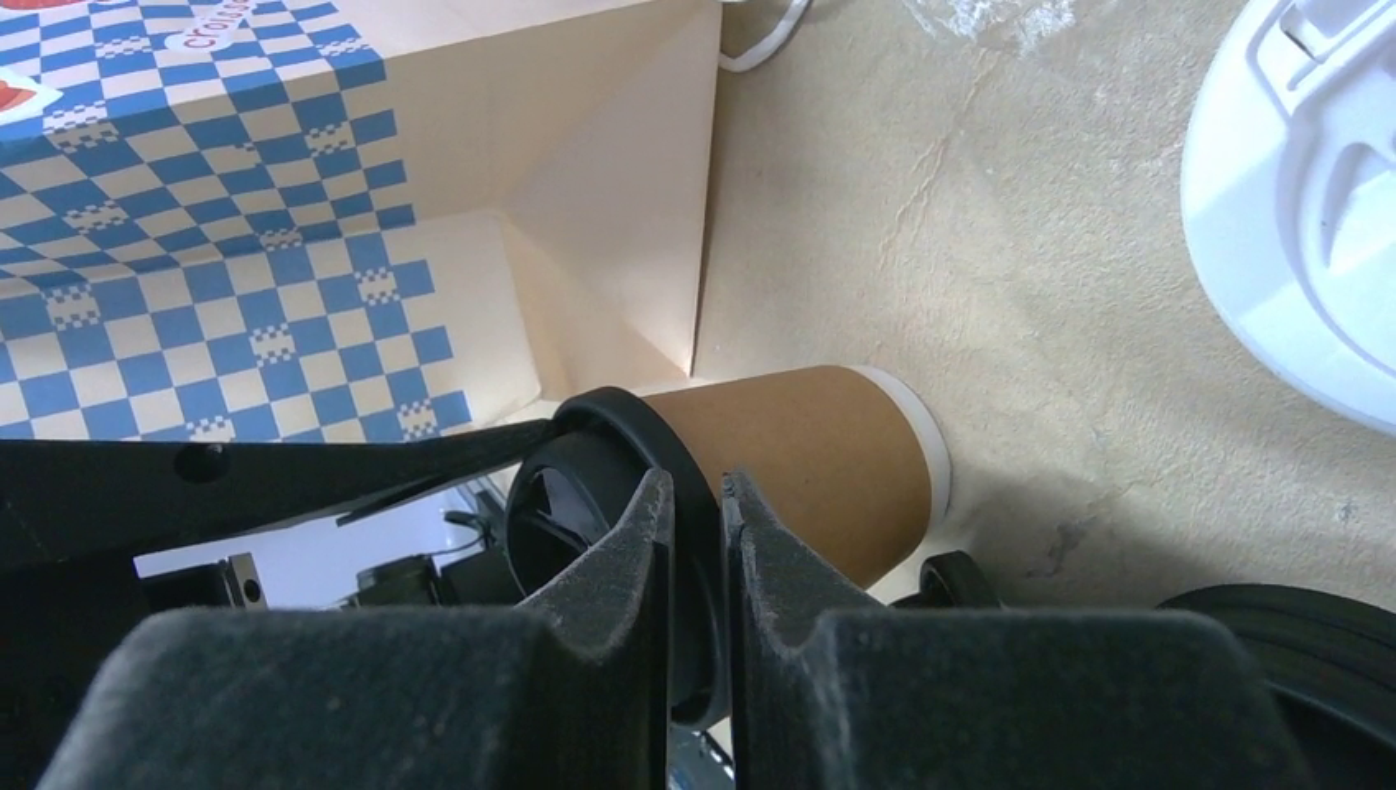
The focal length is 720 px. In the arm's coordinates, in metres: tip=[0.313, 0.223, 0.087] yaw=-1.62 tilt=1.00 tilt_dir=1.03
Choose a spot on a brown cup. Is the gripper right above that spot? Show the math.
Brown cup: pixel (830, 435)
Going straight down, the gripper lands at: (963, 374)
Error right in the picture ≈ -0.010 m
Error up in the picture ≈ -0.009 m
Picture right, in the arm's axes = (cos(yaw), sin(yaw)) = (cos(-1.62), sin(-1.62)) = (-0.049, -0.999)
Picture up, in the arm's axes = (-sin(yaw), cos(yaw)) = (0.999, -0.049)
Move = error right · picture right + error up · picture up = -0.010 · (-0.049, -0.999) + (-0.009) · (0.999, -0.049) = (-0.009, 0.010) m
New position = tip + move = (0.313, 0.223) + (-0.009, 0.010) = (0.304, 0.233) m
Distance to move = √((-0.009)² + 0.010²) = 0.013 m
Lined up (within 0.02 m)? 0.013 < 0.02, so yes
